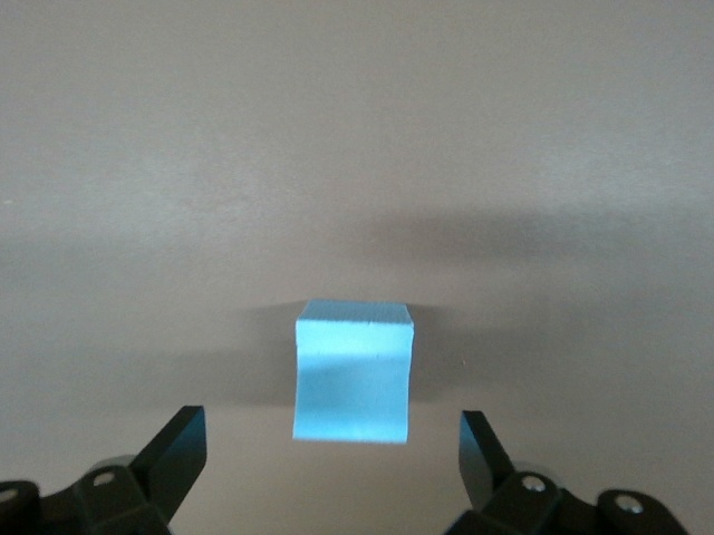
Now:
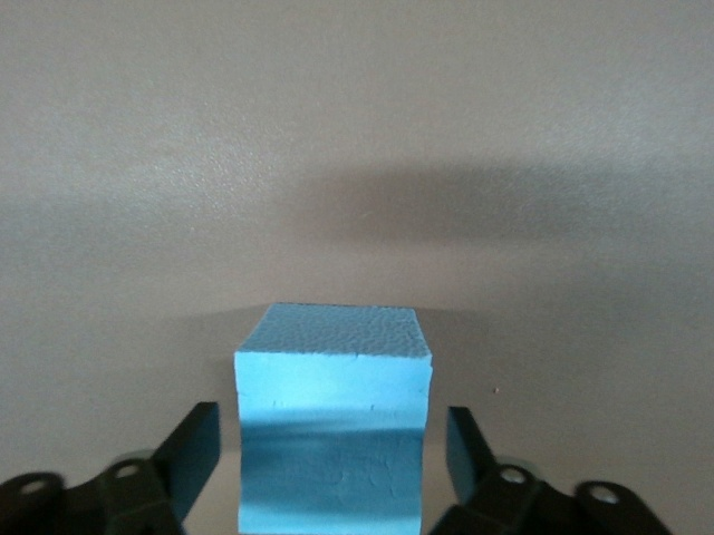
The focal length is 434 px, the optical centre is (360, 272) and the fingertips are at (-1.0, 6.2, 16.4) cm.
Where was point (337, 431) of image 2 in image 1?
[356, 369]
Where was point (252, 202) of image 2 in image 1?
[298, 231]
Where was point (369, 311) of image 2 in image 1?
[375, 304]
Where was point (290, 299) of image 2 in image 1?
[321, 297]
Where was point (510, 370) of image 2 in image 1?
[474, 349]
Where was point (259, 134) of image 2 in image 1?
[304, 187]
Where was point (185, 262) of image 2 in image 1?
[250, 271]
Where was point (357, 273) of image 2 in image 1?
[367, 279]
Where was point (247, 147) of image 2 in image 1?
[296, 195]
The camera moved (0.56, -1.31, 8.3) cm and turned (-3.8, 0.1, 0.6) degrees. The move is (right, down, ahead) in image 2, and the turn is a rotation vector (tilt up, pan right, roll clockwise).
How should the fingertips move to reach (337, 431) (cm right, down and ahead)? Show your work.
Match in image 1: (356, 369)
Lens distortion: small
Corrected for the turn = (356, 369) rotated by (3.8, -0.1, -0.6) degrees = (356, 339)
Disparity in y = 339 - 431 = -92 px
Pixels from centre = 339 - 272 = 67 px
Depth = (focal length * move down - pixels from centre * move ahead) / disparity = (434 * (-1.31) - 67 * 8.3) / (-92) = (-568.54 - 556.1) / (-92) = -1124.64 / (-92) = 12.2 cm
Right of the camera = (x - centre x) * depth / focal length = (337 - 360) * 12.2 / 434 = -0.6 cm
Down from the camera = (y - centre y) * depth / focal length = (431 - 272) * 12.2 / 434 = 4.5 cm
Offset = (right, down, depth) - fingertips = (-0.6, 4.5, 12.2) - (-1.0, 6.2, 16.4) = (0.4, -1.7, -4.2) cm
Between the fingers? no
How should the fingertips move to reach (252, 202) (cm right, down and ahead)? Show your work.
Match in image 1: (298, 231)
Lens distortion: small
Corrected for the turn = (298, 231) rotated by (3.8, -0.1, -0.6) degrees = (296, 202)
Disparity in x = 296 - 252 = 44 px
Pixels from centre = 296 - 360 = -64 px
Depth = (focal length * move right - pixels from centre * move ahead) / disparity = (434 * 0.56 - (-64) * 8.3) / 44 = (243.04 - (-531.2)) / 44 = 774.24 / 44 = 17.6 cm
Right of the camera = (x - centre x) * depth / focal length = (252 - 360) * 17.6 / 434 = -4.4 cm
Down from the camera = (y - centre y) * depth / focal length = (202 - 272) * 17.6 / 434 = -2.8 cm
Offset = (right, down, depth) - fingertips = (-4.4, -2.8, 17.6) - (-1.0, 6.2, 16.4) = (-3.4, -9.0, 1.2) cm
Between the fingers? no
